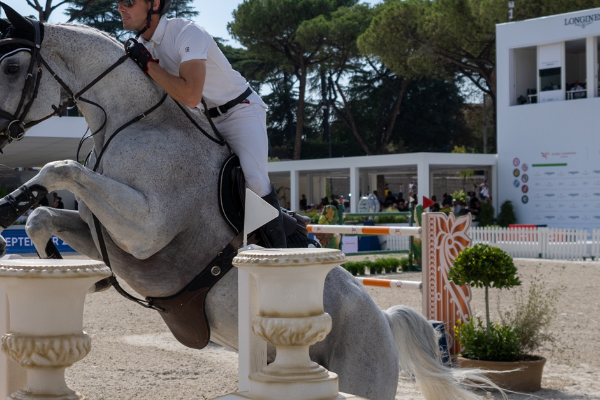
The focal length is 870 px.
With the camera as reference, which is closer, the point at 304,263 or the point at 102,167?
the point at 304,263

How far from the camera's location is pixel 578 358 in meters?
8.67

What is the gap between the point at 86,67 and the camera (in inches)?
127

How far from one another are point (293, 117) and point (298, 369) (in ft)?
161

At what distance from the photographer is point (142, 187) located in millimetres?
2941

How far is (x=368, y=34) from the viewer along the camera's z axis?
3828 cm

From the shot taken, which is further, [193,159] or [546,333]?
[546,333]

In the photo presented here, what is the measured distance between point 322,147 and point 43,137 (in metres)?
25.7

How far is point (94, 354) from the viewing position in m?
8.45

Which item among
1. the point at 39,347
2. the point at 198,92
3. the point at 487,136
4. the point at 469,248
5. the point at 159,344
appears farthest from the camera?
the point at 487,136

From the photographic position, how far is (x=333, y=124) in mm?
51714

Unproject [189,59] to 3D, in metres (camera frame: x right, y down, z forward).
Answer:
(-0.38, -0.48, 2.97)

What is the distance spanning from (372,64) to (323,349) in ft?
151

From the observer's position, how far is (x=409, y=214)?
24.1 metres

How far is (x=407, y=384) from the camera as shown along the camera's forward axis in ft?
25.0

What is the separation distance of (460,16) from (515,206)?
1006 cm

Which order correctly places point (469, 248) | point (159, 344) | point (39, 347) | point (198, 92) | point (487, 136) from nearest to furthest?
1. point (39, 347)
2. point (198, 92)
3. point (469, 248)
4. point (159, 344)
5. point (487, 136)

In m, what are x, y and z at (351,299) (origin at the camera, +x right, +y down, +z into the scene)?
(0.17, 0.34, 2.99)

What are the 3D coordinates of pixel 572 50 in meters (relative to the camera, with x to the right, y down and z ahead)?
(8.76, -4.83, 30.07)

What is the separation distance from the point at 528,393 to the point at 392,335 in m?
4.30

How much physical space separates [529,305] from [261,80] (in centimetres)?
4231

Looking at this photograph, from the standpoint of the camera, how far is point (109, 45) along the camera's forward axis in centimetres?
324

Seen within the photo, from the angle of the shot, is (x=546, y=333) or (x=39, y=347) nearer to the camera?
(x=39, y=347)
